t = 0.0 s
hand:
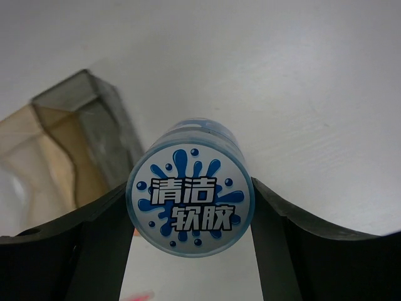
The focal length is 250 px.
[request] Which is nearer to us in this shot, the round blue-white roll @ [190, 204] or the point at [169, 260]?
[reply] round blue-white roll @ [190, 204]
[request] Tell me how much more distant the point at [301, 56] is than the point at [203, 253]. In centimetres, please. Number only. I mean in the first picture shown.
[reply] 14.9
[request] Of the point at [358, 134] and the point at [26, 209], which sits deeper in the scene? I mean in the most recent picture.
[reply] point at [26, 209]
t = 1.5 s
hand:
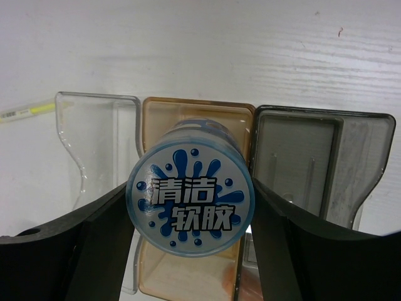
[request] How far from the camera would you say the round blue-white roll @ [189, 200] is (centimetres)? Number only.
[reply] 12.0
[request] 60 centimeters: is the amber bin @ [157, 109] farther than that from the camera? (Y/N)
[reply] N.
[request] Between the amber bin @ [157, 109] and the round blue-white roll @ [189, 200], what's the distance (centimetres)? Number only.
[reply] 14.1
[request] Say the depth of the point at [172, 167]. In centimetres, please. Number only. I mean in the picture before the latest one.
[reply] 11.4
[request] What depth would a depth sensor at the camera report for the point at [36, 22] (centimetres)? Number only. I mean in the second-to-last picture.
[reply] 35.1
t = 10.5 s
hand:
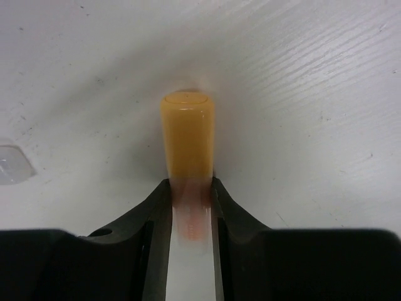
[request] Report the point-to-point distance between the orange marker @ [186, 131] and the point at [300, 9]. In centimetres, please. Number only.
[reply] 6.9
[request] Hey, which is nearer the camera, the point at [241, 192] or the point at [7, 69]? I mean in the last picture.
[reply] point at [7, 69]
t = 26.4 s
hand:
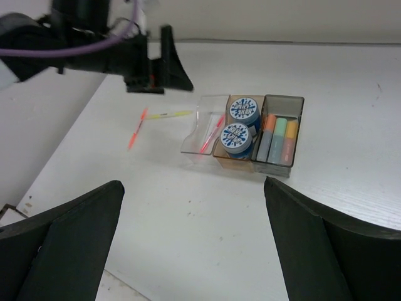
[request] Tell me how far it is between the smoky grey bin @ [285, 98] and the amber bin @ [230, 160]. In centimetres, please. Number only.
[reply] 17.5
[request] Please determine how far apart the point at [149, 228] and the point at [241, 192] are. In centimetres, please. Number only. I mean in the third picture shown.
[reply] 8.8
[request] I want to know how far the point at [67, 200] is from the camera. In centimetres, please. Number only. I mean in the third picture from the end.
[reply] 29.1
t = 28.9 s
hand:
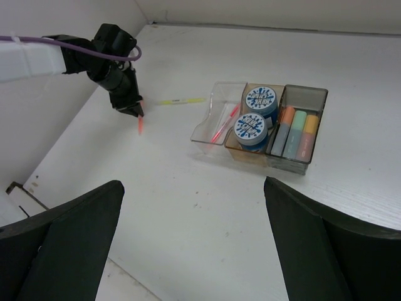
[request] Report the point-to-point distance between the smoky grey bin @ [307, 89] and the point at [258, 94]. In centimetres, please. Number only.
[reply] 9.3
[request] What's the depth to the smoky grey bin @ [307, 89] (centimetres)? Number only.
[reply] 47.5
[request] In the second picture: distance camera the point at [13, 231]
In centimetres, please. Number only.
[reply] 32.3
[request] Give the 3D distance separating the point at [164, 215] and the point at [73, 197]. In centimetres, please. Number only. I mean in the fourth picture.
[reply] 29.8
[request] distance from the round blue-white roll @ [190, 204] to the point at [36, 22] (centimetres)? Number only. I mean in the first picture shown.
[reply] 39.0
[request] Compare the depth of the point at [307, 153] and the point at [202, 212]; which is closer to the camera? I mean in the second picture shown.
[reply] point at [202, 212]
